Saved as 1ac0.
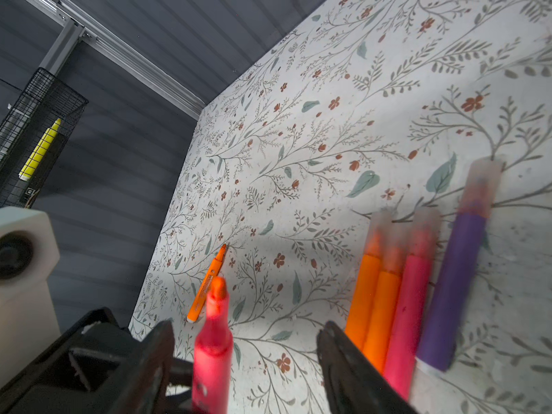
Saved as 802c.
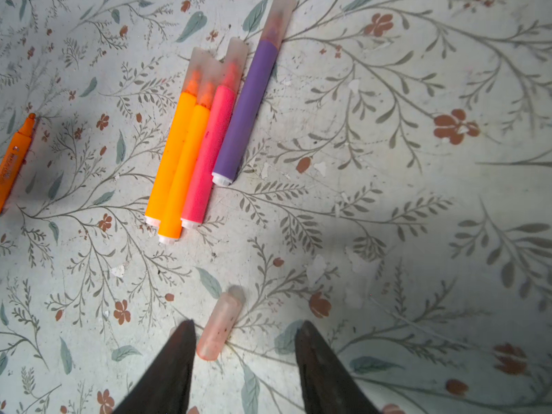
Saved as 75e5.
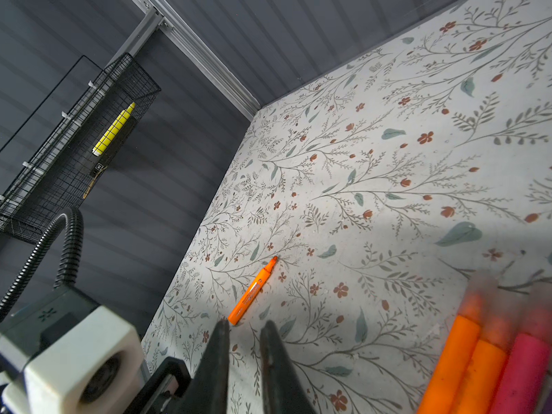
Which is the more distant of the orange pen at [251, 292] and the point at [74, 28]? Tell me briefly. The point at [74, 28].
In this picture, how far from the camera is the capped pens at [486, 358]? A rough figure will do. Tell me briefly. About 178 mm.
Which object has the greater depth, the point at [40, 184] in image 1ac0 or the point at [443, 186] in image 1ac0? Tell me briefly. That's the point at [40, 184] in image 1ac0.
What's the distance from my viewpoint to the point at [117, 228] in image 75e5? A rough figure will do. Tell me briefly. The depth is 538 mm.
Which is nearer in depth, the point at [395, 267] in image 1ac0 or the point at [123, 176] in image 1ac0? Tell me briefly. Looks like the point at [395, 267] in image 1ac0.
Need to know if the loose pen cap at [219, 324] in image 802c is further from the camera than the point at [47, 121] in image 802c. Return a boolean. False
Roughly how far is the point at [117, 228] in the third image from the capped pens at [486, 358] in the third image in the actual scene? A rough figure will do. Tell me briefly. 650 mm or so.
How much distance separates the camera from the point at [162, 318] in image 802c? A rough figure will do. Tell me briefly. About 162 mm from the camera.
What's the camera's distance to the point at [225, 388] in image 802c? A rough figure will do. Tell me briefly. I'd say 145 mm.
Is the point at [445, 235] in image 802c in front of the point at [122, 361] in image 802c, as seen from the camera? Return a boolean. True
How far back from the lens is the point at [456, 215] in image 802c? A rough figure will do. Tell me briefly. Around 129 mm.
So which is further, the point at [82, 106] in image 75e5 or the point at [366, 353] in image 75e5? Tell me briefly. The point at [82, 106] in image 75e5 sits farther back.
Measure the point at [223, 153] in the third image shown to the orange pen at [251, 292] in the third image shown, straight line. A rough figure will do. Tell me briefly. Roughly 491 mm in a straight line.
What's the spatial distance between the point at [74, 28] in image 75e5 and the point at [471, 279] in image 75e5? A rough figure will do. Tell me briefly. The distance is about 809 mm.
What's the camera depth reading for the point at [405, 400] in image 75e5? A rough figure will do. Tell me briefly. It's 202 mm away.
